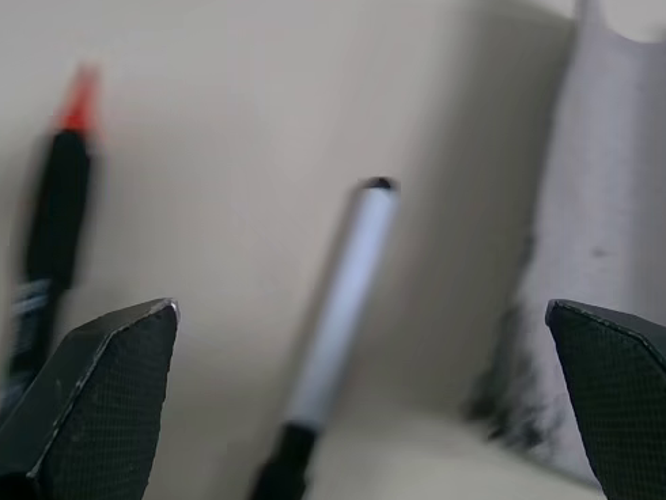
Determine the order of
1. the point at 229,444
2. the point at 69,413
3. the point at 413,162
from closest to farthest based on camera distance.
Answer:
the point at 69,413, the point at 229,444, the point at 413,162

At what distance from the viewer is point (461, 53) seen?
181mm

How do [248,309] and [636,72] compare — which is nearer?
[248,309]

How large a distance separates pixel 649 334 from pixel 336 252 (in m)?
0.081

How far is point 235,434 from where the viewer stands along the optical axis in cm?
11.9

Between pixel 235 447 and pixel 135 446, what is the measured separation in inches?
1.68

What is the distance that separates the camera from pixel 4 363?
0.122 m

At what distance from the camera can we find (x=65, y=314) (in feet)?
0.428

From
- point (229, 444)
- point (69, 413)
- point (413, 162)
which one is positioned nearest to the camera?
point (69, 413)

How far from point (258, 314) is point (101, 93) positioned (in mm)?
88

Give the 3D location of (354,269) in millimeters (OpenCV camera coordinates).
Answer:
(5, 5, 141)

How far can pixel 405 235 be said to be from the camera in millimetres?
147

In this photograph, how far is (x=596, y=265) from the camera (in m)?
0.147

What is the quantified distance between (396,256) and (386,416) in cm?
4.3

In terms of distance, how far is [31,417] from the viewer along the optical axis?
5.9 cm

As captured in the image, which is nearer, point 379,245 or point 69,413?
point 69,413

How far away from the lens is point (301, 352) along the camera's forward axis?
0.130 m

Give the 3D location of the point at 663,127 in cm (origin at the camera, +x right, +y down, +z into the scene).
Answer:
(10.5, -3.9, 17.3)

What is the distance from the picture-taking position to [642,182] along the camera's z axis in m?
0.162

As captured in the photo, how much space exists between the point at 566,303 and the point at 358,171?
7.6 cm

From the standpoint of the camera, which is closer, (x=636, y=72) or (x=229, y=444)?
(x=229, y=444)

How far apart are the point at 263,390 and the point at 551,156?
0.350 ft

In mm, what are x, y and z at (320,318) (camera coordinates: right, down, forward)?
(-3, 17, 134)
